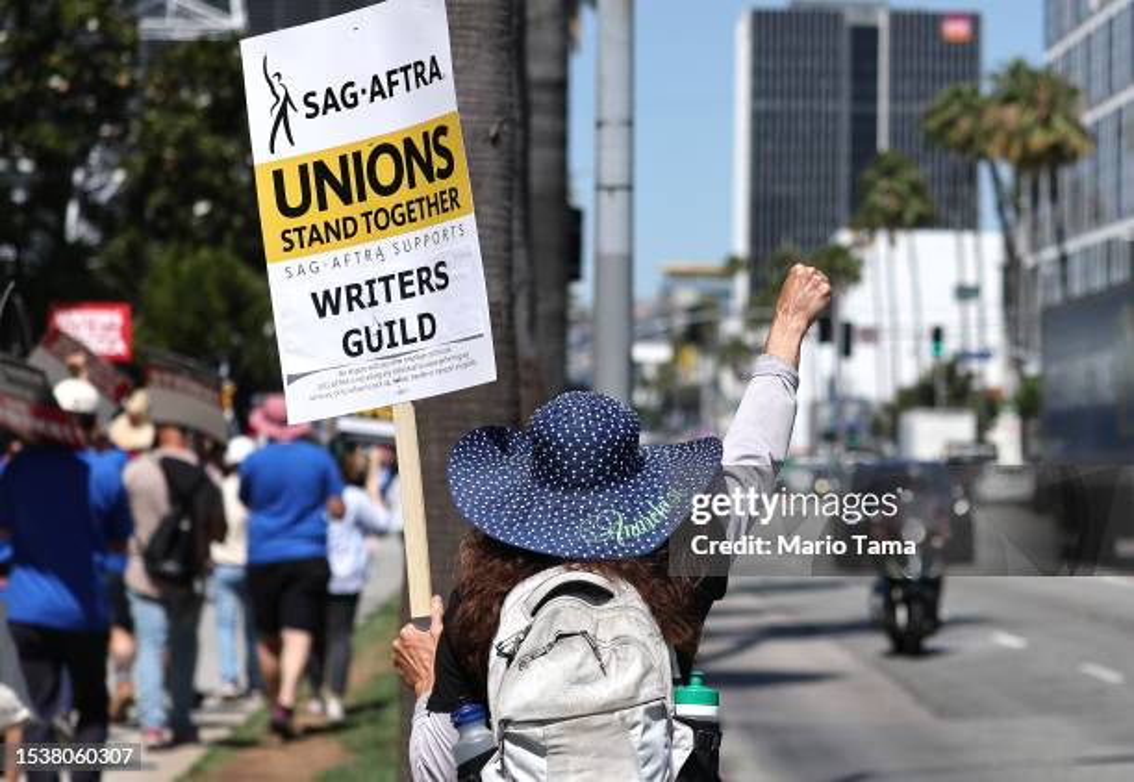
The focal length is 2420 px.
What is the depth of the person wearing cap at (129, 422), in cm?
1364.8
